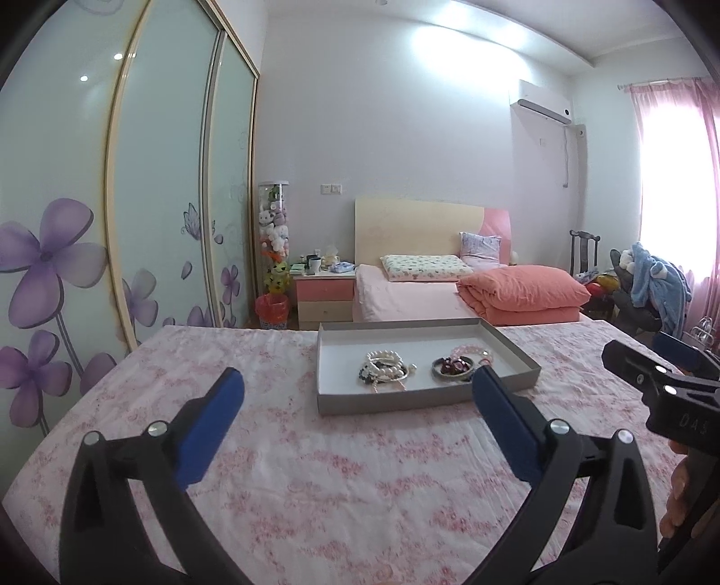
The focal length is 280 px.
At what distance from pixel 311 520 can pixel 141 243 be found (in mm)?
1107

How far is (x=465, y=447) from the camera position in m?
0.256

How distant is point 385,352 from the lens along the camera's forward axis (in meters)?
0.443

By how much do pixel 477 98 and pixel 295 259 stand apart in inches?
92.50

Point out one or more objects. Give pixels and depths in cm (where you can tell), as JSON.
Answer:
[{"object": "shallow grey tray", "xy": [428, 401], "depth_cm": 32.0}, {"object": "pink bed", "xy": [414, 297], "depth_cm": 163.9}, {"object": "folded orange quilt", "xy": [522, 293], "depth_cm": 120.9}, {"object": "nightstand", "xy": [324, 293], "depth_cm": 207.3}, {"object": "pink bead bracelet", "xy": [473, 351]}]

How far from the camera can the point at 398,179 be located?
7.273 feet

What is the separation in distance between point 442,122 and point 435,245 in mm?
1162

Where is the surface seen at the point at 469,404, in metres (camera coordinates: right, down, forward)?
(0.146, 0.147, 0.325)

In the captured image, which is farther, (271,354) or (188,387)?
(271,354)

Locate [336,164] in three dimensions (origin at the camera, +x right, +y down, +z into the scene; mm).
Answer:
(-193, -1086, 2139)

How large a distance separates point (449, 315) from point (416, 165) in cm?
145.7

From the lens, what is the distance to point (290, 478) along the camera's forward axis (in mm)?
218

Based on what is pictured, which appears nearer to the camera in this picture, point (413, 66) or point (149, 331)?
point (149, 331)

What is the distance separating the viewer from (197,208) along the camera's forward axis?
4.221ft

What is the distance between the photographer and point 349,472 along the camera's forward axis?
0.232m

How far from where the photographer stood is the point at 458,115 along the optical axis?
6.761ft

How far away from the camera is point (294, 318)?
7.324ft

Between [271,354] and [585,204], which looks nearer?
[271,354]
